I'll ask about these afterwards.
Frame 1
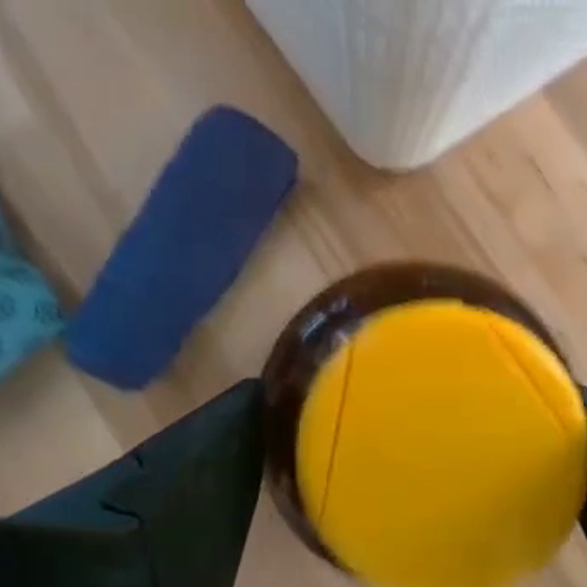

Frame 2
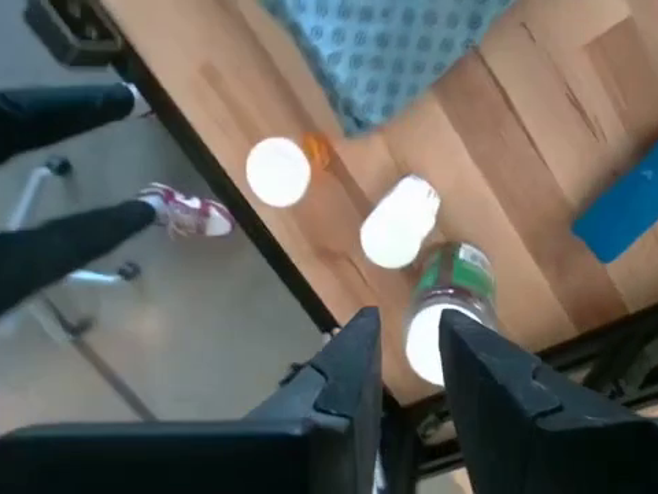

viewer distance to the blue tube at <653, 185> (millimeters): 297
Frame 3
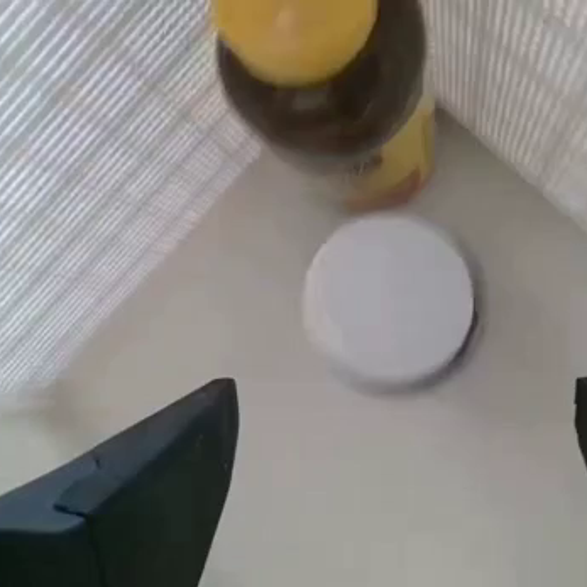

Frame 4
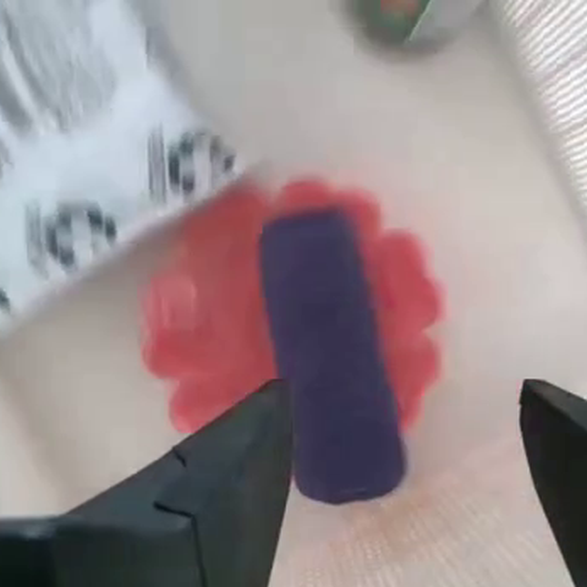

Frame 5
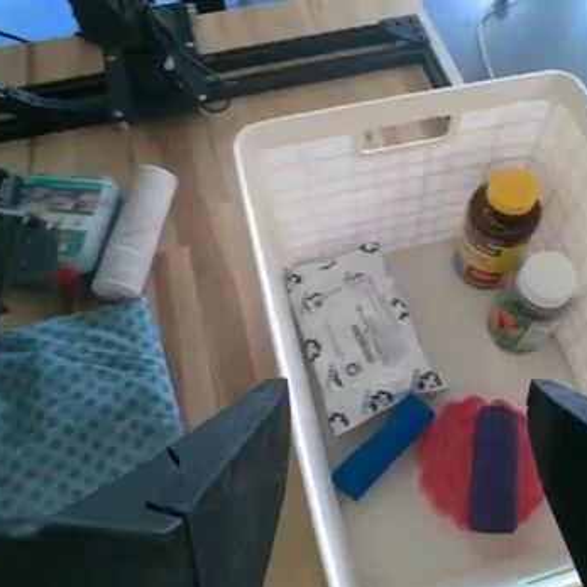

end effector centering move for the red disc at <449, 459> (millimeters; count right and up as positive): [66, -255]
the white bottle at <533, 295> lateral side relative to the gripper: right
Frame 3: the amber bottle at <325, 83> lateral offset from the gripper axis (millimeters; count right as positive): -22
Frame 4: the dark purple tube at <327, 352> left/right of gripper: left
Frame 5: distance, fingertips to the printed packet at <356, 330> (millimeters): 430
